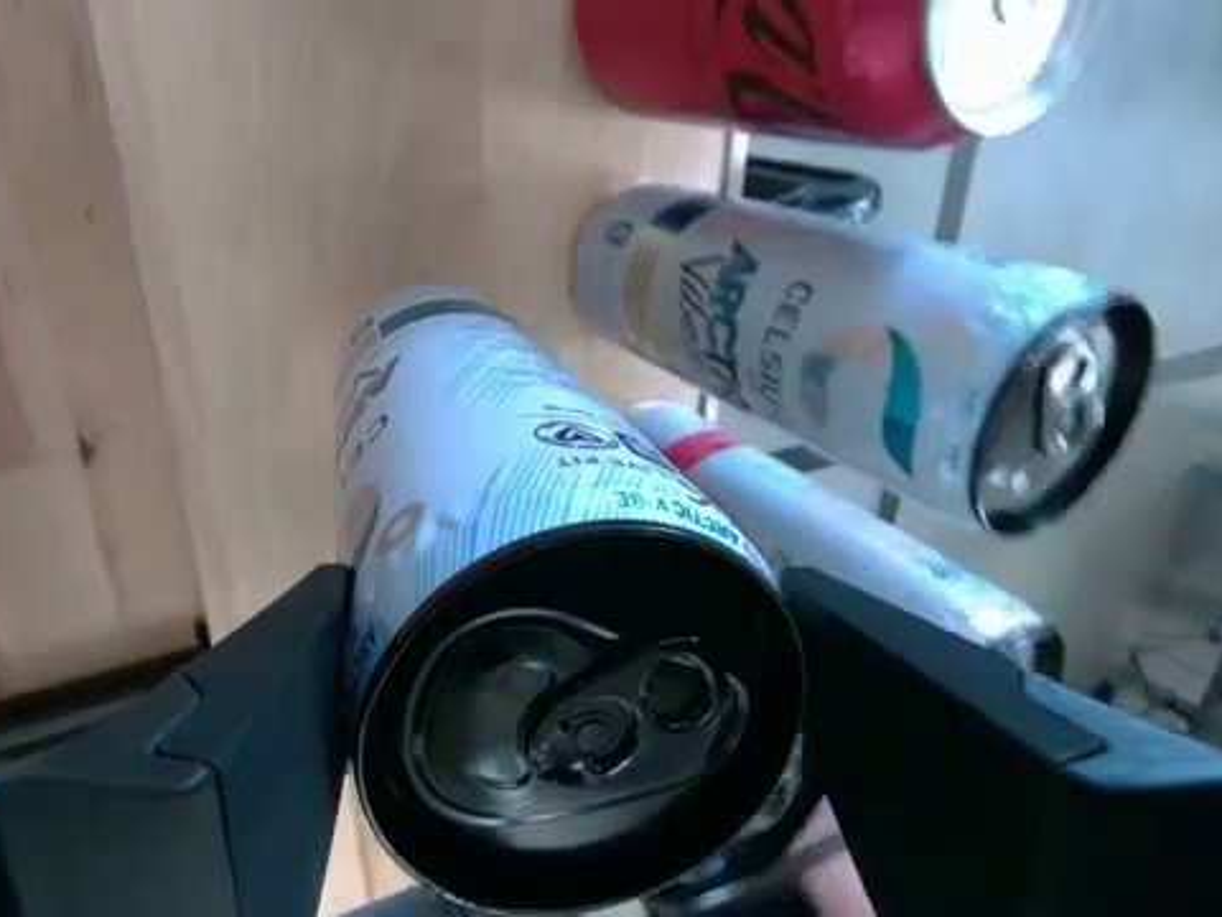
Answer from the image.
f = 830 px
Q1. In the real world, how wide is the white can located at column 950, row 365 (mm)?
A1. 51 mm

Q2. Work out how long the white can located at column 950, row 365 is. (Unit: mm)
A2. 160 mm

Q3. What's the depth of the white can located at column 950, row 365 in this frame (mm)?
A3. 164 mm

